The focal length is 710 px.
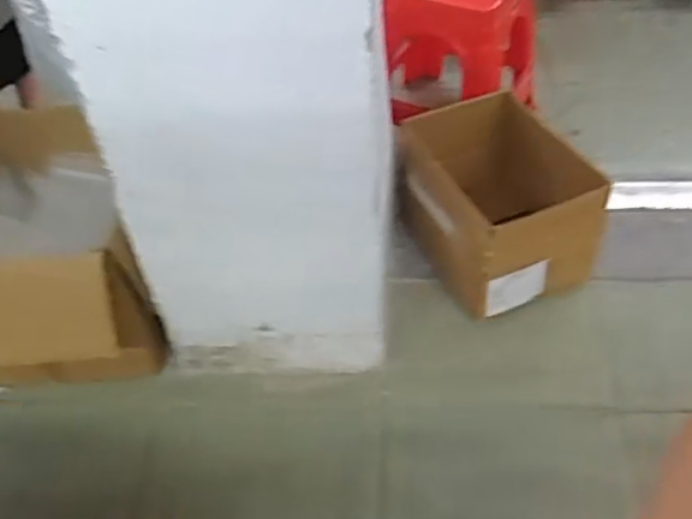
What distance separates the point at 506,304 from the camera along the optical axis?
132.4 centimetres

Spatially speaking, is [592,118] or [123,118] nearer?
[123,118]

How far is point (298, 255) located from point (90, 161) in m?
0.589

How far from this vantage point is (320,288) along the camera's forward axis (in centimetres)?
109.5

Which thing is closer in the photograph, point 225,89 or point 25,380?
point 225,89

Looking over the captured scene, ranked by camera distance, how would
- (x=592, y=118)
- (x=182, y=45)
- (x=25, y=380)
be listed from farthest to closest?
(x=592, y=118), (x=25, y=380), (x=182, y=45)

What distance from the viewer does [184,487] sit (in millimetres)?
1123

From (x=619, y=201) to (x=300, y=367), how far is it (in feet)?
2.680

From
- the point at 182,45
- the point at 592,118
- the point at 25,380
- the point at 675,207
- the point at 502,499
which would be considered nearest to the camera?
the point at 182,45

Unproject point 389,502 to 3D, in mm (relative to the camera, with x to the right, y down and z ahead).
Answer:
(69, 384, 1123)

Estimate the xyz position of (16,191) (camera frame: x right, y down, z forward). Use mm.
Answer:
(-608, -125, 1313)

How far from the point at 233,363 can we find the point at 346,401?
223mm

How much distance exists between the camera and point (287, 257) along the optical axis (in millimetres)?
1030

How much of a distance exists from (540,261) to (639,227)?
1.138ft

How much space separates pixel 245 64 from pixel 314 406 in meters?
0.651

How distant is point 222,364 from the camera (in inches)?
51.03

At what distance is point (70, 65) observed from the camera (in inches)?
33.16

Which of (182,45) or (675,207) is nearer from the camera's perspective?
(182,45)

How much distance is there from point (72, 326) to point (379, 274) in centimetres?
48.4

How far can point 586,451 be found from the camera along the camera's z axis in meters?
1.154

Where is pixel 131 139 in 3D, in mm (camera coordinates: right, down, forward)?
(-264, -147, 877)

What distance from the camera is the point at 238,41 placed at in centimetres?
78.3

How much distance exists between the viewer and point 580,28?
1.930 metres
